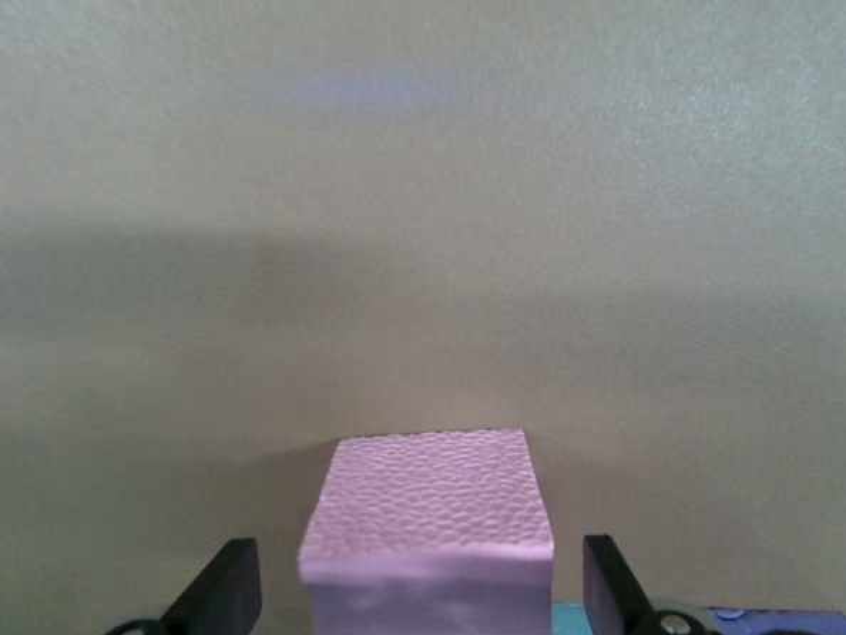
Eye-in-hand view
left/right distance from the fingertips to the pink block
Give it in millimeters. Number only. Count right as positive.
Answer: +3
Depth reading at the pink block? Give it in millimeters. Number only.
Answer: 125
